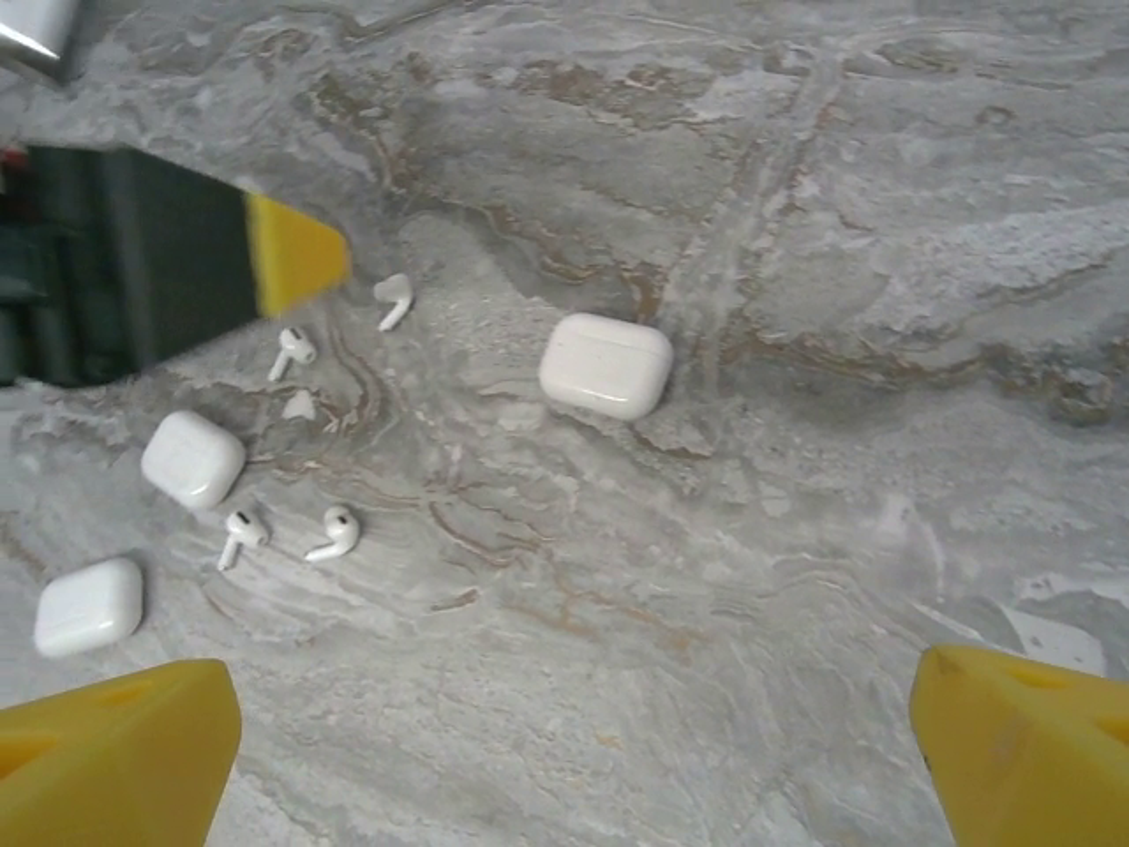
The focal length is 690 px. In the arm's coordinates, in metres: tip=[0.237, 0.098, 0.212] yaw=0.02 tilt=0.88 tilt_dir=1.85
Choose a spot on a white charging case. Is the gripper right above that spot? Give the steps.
White charging case: at (605, 366)
Spot straight below the gripper: (728, 700)
Gap right in the picture ≈ -0.036 m
Gap up in the picture ≈ 0.141 m
Picture right, in the arm's axes = (cos(yaw), sin(yaw)) = (cos(0.02), sin(0.02)) = (1.000, 0.020)
Picture up, in the arm's axes = (-sin(yaw), cos(yaw)) = (-0.020, 1.000)
Move = gap right × picture right + gap up × picture up = -0.036 × (1.000, 0.020) + 0.141 × (-0.020, 1.000) = (-0.039, 0.140) m
New position = tip + move = (0.237, 0.098) + (-0.039, 0.140) = (0.198, 0.238) m
Distance to move = √((-0.039)² + 0.140²) = 0.145 m
Lined up (within 0.02 m)? 0.145 ≥ 0.02, so no
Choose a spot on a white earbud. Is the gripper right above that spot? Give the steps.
White earbud: at (343, 528)
Spot straight below the gripper: (728, 700)
Gap right in the picture ≈ -0.173 m
Gap up in the picture ≈ 0.080 m
Picture right, in the arm's axes = (cos(yaw), sin(yaw)) = (cos(0.02), sin(0.02)) = (1.000, 0.020)
Picture up, in the arm's axes = (-sin(yaw), cos(yaw)) = (-0.020, 1.000)
Move = gap right × picture right + gap up × picture up = -0.173 × (1.000, 0.020) + 0.080 × (-0.020, 1.000) = (-0.175, 0.077) m
New position = tip + move = (0.237, 0.098) + (-0.175, 0.077) = (0.062, 0.175) m
Distance to move = √((-0.175)² + 0.077²) = 0.191 m
Lined up (within 0.02 m)? 0.191 ≥ 0.02, so no
